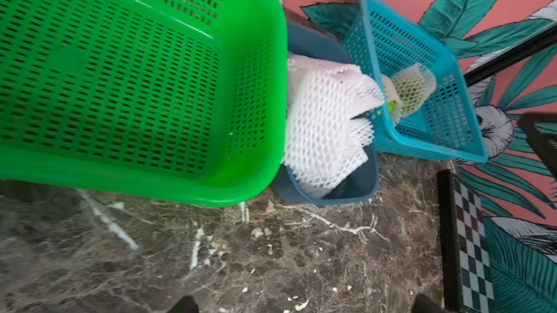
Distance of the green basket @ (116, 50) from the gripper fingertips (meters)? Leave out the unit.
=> 0.310
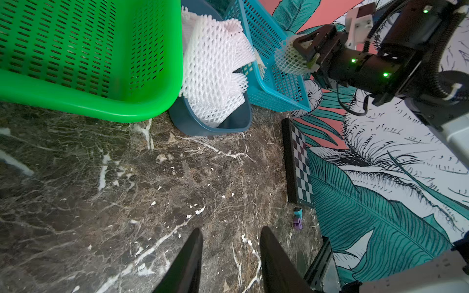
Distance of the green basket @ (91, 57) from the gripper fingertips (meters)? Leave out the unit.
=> 0.253
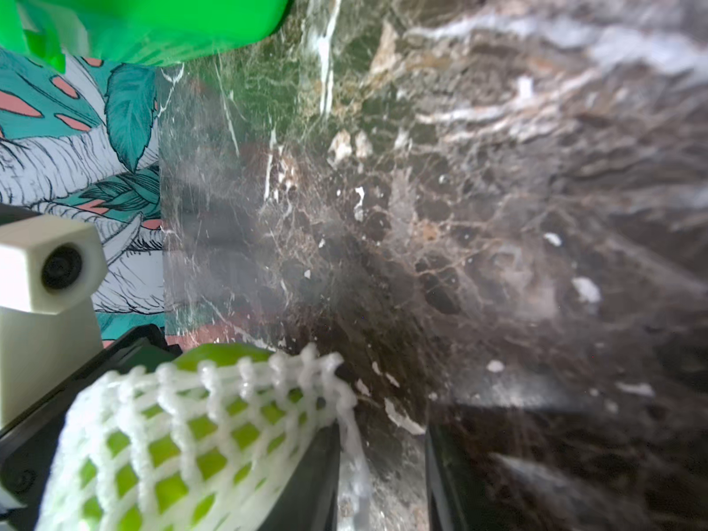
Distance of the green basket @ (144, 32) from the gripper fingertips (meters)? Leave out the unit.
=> 0.200
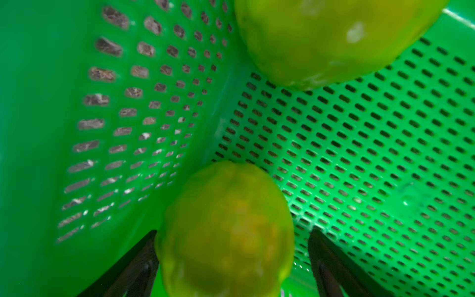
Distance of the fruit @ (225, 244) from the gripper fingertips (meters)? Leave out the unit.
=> 0.024
